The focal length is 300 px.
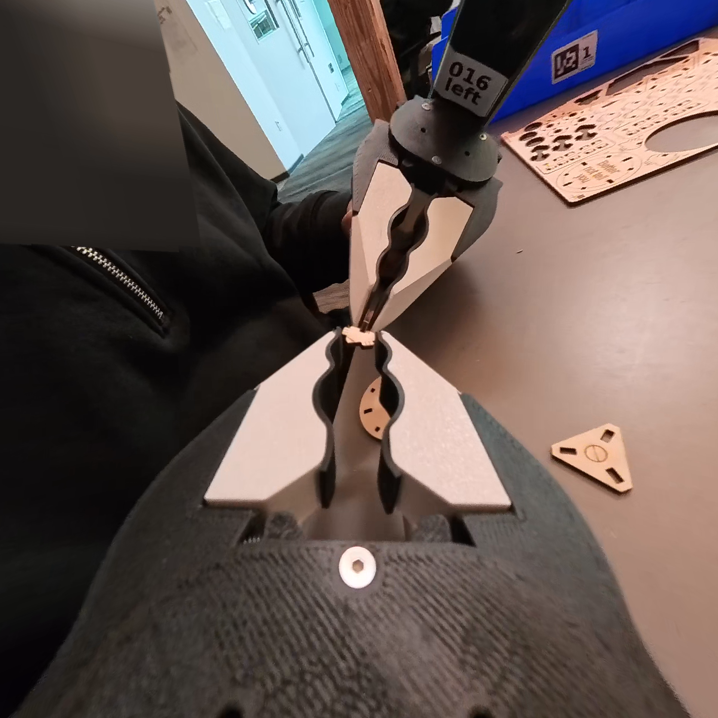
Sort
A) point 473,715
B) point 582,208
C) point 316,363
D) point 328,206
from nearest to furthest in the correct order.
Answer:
point 473,715 → point 316,363 → point 582,208 → point 328,206

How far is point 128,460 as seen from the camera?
6.54 inches

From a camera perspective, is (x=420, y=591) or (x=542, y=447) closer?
(x=420, y=591)

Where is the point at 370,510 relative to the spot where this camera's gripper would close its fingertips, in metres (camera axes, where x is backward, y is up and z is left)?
(-0.012, -0.097, -0.006)

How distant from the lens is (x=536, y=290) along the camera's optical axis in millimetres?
203

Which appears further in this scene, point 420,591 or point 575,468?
point 575,468

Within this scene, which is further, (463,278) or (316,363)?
(463,278)

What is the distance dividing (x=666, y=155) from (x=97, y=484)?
0.42 meters

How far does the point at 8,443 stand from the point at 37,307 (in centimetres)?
6.5

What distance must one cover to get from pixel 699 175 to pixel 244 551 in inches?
12.78

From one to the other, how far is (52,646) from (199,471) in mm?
149

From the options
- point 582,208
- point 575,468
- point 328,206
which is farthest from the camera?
point 328,206

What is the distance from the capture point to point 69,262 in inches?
6.48

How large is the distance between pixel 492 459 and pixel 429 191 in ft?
0.60

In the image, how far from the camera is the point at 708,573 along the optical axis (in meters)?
0.10

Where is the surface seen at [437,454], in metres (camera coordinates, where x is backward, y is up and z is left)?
(-0.074, -0.024, -0.019)

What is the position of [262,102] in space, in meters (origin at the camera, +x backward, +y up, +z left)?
(-3.429, 2.923, 1.096)

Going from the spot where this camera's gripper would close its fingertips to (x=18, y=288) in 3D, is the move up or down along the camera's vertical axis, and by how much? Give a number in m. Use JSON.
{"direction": "up", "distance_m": 0.019}

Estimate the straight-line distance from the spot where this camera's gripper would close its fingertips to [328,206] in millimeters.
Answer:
214

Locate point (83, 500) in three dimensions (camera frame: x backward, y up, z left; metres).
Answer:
(-0.148, -0.069, 0.135)

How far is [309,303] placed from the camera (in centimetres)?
39.4

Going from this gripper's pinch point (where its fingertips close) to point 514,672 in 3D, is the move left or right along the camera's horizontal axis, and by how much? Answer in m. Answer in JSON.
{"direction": "right", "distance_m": 0.020}

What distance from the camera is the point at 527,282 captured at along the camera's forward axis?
210 mm

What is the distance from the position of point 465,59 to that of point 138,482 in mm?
292

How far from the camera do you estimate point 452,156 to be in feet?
0.60

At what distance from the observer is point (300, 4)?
3.94 m

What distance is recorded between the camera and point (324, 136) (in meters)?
4.33
